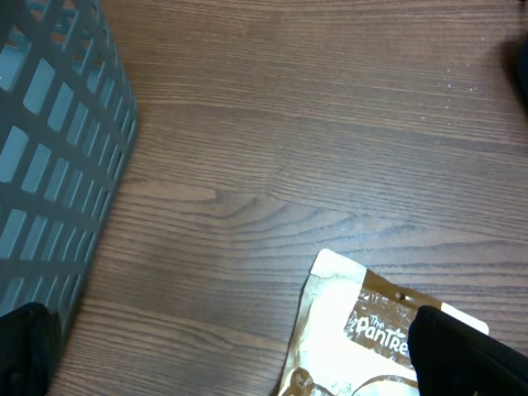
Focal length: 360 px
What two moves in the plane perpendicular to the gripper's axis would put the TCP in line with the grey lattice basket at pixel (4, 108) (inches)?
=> Left 4.0 in; up 1.5 in.
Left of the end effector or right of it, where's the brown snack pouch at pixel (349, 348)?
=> Right.
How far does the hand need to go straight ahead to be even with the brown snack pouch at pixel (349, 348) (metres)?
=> 0.147 m.
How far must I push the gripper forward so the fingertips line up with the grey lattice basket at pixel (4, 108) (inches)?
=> 3.7 in.
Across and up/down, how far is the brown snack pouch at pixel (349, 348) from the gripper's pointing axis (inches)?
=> Right 4.2 in; down 7.0 in.
